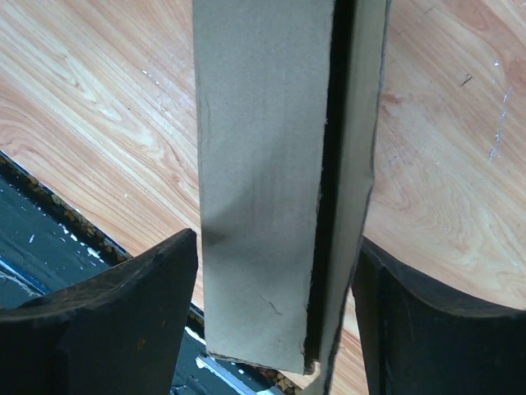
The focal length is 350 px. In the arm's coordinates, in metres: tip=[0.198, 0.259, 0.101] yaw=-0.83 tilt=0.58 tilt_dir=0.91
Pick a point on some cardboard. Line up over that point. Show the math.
Cardboard: pixel (290, 53)
Where the gripper would land: (271, 238)
Gap right in the image ≈ 0.009 m
Gap up in the image ≈ 0.072 m
Image right, in the arm's axes = (cos(yaw), sin(yaw)) = (cos(-0.83), sin(-0.83)) = (0.675, -0.738)
Image up, in the arm's axes = (-sin(yaw), cos(yaw)) = (0.738, 0.675)
Move = gap right * image right + gap up * image up = 0.009 * (0.675, -0.738) + 0.072 * (0.738, 0.675) = (0.059, 0.042) m
Target = tip + move = (0.198, 0.259) + (0.059, 0.042) = (0.257, 0.301) m
Distance to move = sqrt(0.059^2 + 0.042^2) = 0.072 m
Lined up to begin with (within 0.02 m)? 0.072 >= 0.02, so no
